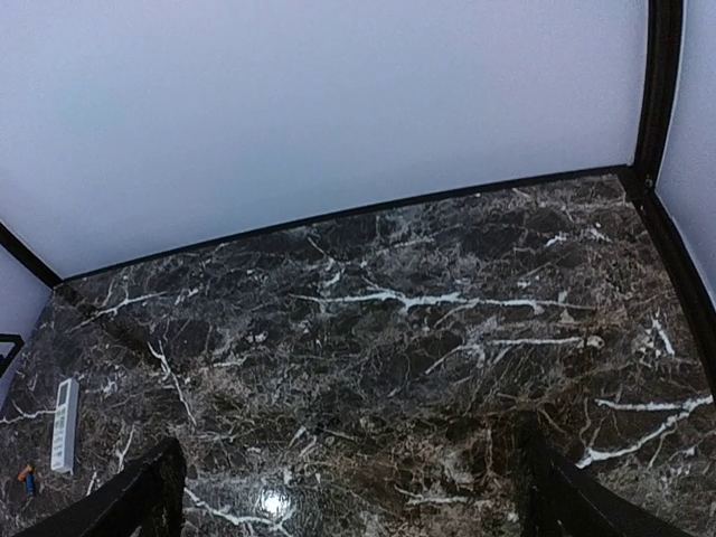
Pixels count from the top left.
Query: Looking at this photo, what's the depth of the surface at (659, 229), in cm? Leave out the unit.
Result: 34.0
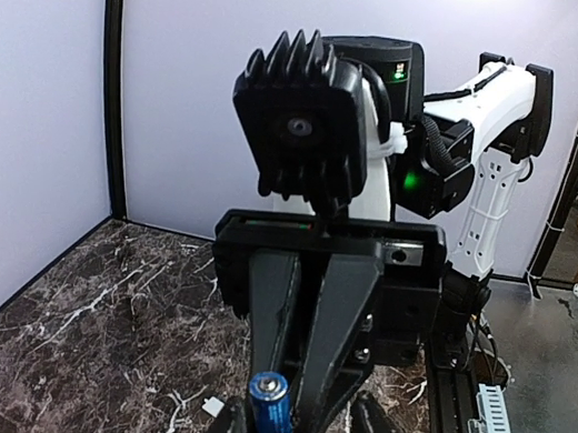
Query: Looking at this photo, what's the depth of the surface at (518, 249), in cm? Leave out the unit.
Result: 75.0
